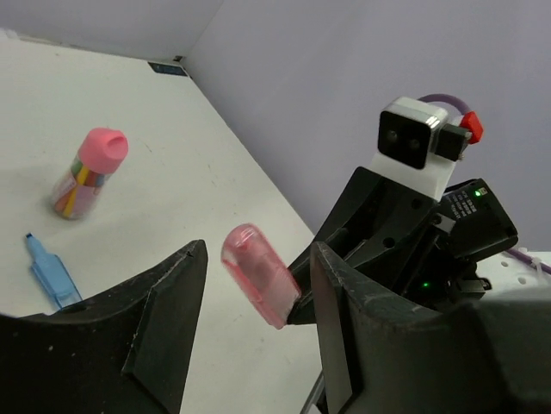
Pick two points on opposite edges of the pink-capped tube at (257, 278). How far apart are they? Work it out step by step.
Actual span: about 2.3 cm
Opposite edges: (241, 290), (281, 261)
Span in pixels = sqrt((281 - 241)^2 + (290 - 261)^2) = 49 px
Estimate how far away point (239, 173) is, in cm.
72.5
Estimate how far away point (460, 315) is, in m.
0.04
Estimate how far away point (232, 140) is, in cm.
78.8
